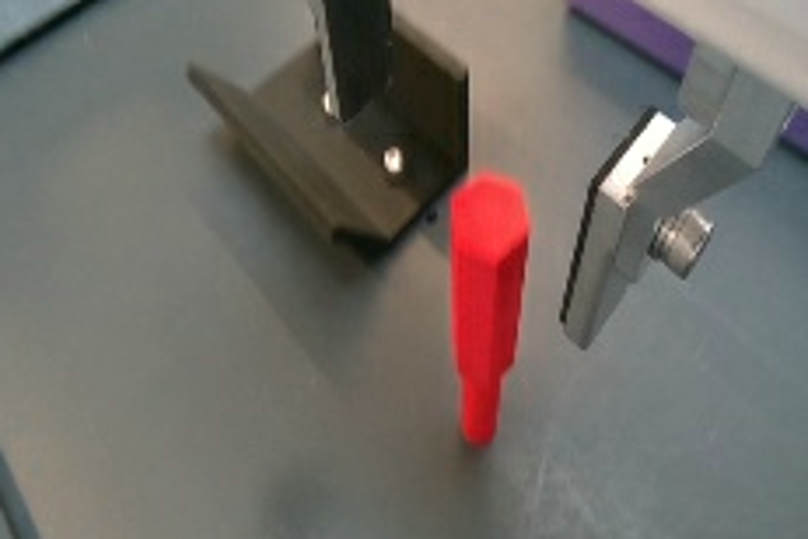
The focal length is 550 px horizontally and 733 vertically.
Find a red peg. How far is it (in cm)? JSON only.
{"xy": [487, 218], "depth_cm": 14.6}
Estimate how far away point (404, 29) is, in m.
0.27
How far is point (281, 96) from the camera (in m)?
0.31
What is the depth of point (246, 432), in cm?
23.2
